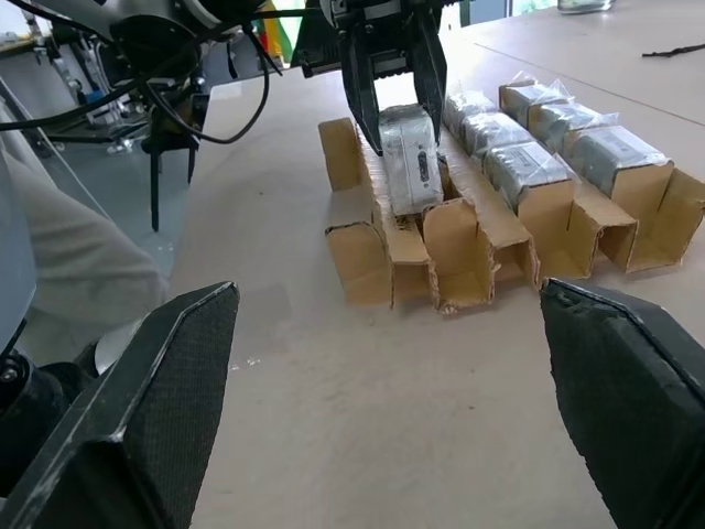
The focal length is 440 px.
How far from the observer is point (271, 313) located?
0.224m

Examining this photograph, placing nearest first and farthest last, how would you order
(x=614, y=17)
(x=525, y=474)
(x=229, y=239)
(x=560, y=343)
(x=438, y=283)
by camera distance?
(x=560, y=343) < (x=525, y=474) < (x=438, y=283) < (x=229, y=239) < (x=614, y=17)

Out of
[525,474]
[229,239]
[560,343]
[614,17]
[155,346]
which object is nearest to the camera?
[155,346]

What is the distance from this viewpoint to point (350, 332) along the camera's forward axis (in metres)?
0.204

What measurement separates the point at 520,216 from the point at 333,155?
0.498ft

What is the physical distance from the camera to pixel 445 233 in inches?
7.87

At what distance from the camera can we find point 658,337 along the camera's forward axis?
0.066 m

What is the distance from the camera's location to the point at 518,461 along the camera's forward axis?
0.466 feet

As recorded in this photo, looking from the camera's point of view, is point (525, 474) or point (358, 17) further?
point (358, 17)

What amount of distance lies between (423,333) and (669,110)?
0.924 feet

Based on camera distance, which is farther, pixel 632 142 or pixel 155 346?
pixel 632 142

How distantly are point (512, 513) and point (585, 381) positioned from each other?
0.074m

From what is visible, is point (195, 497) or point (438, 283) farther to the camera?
point (438, 283)

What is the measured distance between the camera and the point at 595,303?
8.0cm

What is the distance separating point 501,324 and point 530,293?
2.6cm

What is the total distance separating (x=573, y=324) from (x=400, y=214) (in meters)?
0.135

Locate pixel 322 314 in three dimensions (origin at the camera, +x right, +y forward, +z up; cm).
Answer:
(-1.2, 21.7, -2.6)

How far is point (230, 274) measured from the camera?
25.9cm

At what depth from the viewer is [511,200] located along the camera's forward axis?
20.7 centimetres

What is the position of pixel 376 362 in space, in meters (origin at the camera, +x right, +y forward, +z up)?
(0.013, 0.188, -0.043)

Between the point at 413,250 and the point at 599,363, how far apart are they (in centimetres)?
12.3

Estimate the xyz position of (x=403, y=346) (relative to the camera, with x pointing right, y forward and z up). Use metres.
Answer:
(0.025, 0.193, -0.037)

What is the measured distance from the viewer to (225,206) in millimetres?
334
